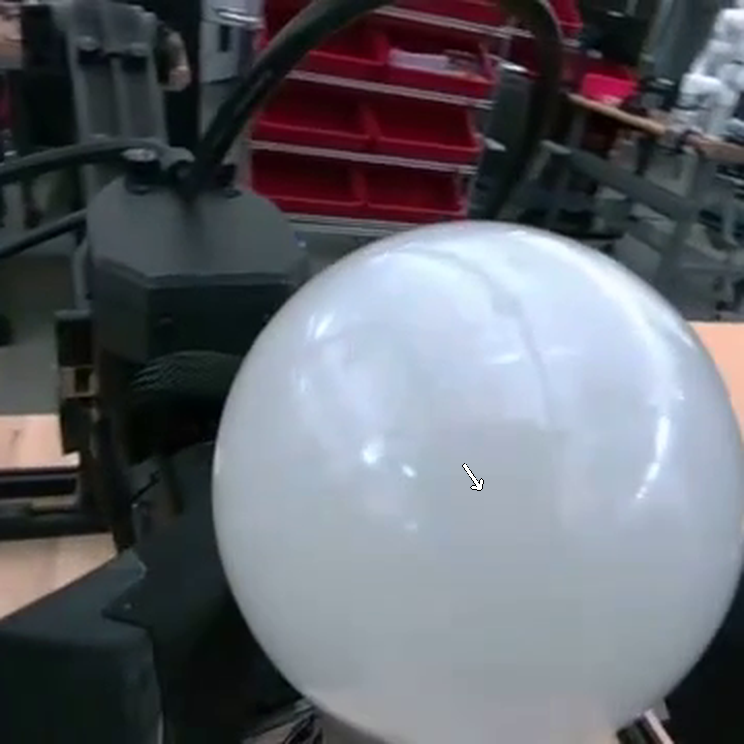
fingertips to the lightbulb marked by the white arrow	5.3 cm
